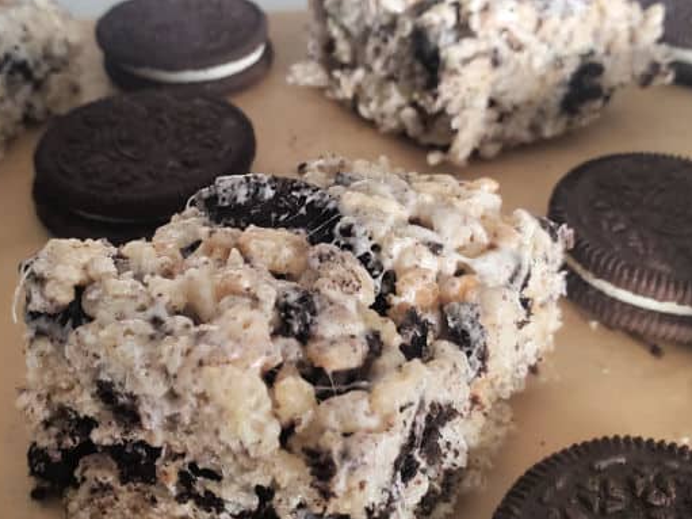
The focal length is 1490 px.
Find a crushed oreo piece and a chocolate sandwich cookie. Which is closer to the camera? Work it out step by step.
Crushed oreo piece: pixel (285, 212), depth ≈ 22.6 cm
Chocolate sandwich cookie: pixel (134, 161), depth ≈ 28.1 cm
Comparison: 22.6 < 28.1
Answer: crushed oreo piece
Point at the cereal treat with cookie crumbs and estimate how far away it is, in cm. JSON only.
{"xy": [293, 382], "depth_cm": 19.4}
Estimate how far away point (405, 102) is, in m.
0.305
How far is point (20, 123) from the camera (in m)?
0.318
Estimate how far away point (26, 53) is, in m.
0.312
